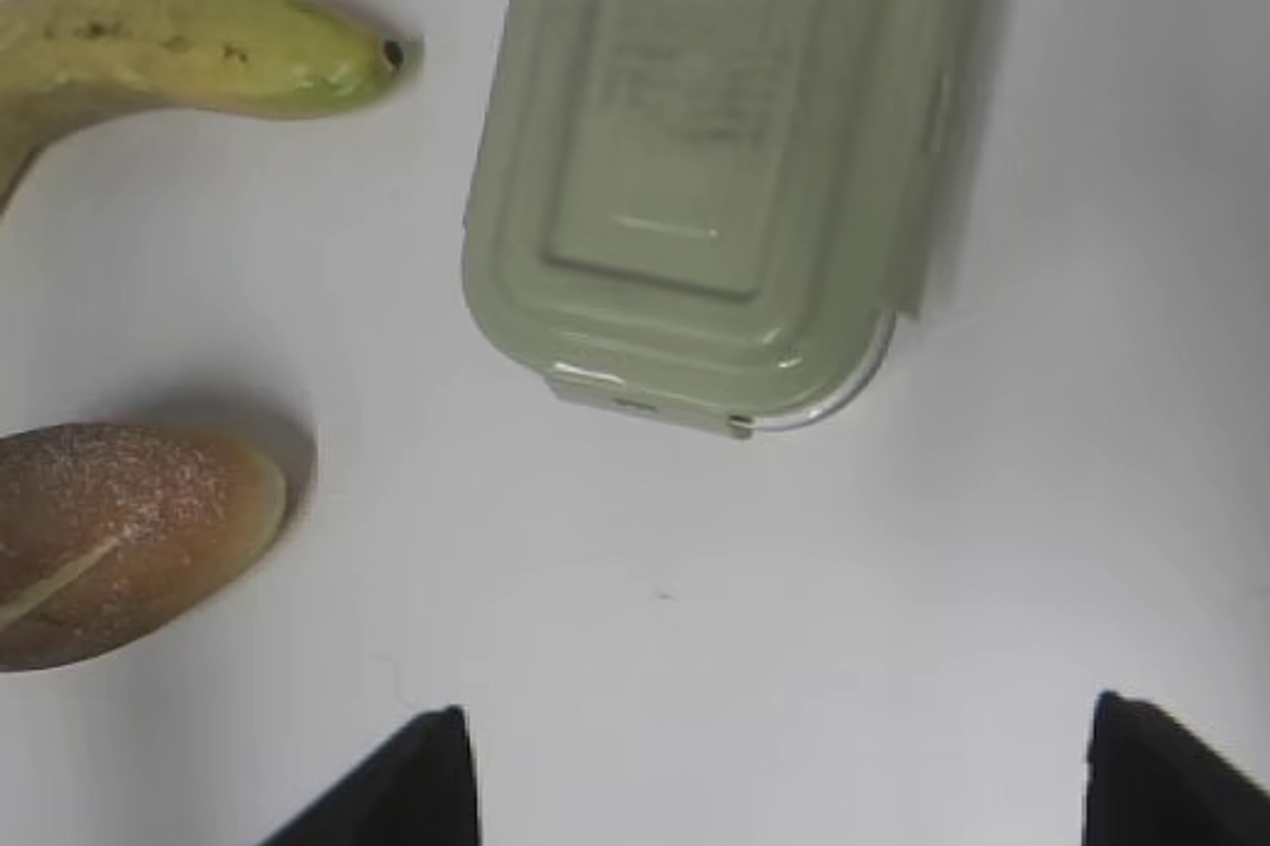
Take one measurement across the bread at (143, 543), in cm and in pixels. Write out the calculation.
Physical span ≈ 5.6 cm
Edge pixels: (143, 426), (143, 634)
Apparent span = 634 - 426 = 208 px
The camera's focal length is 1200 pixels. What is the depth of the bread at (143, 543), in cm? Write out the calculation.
Distance from the camera = focal length × physical span / apparent span = 1200 × 5.6 / 208 = 32.3 cm
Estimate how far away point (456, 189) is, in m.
0.34
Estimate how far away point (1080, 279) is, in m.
0.29
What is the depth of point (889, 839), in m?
0.30
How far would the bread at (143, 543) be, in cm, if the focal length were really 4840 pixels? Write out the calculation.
Distance from the camera = focal length × physical span / apparent span = 4840 × 5.6 / 208 = 130.3 cm
